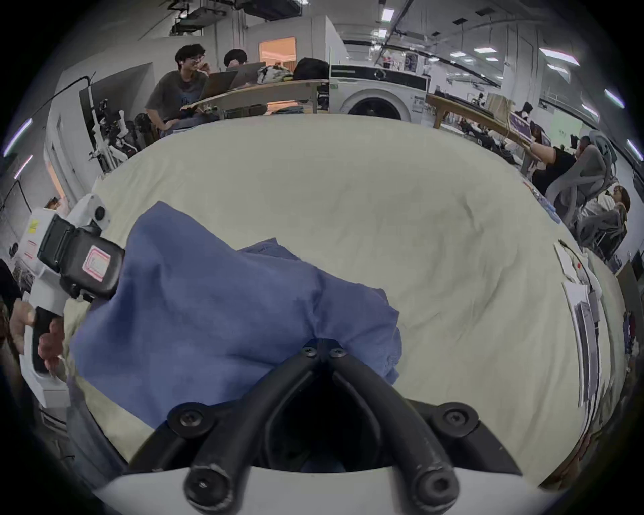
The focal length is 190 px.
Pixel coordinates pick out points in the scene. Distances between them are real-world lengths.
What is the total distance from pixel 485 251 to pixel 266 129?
2.061 ft

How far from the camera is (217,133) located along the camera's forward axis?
0.541 metres

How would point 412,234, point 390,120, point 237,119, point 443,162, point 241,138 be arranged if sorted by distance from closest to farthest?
point 412,234, point 443,162, point 241,138, point 390,120, point 237,119

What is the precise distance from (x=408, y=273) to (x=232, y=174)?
29.6cm

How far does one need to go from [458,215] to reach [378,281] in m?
0.169

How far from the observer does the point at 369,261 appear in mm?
162

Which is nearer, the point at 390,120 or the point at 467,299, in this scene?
the point at 467,299

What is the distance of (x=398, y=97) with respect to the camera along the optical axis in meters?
0.805

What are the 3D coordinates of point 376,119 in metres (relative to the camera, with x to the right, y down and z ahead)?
(0.238, -0.601, 0.663)

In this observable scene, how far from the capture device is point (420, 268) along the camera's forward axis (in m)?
0.157

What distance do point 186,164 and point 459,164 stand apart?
0.660m

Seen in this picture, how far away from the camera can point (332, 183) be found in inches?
9.70

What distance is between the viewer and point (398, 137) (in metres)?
0.447

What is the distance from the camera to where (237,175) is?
0.273 m

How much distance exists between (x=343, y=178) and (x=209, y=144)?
0.473 meters

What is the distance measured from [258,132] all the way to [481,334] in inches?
25.77

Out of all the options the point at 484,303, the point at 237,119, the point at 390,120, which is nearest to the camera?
the point at 484,303

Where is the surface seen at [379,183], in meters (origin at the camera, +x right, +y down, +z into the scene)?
(0.083, -0.106, 0.251)

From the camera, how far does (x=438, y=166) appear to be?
1.055ft

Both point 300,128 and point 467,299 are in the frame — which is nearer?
point 467,299

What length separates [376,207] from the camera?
0.211 m

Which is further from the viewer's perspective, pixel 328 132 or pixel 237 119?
pixel 237 119

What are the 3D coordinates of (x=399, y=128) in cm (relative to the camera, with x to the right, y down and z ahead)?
(28.7, -47.7, 55.8)
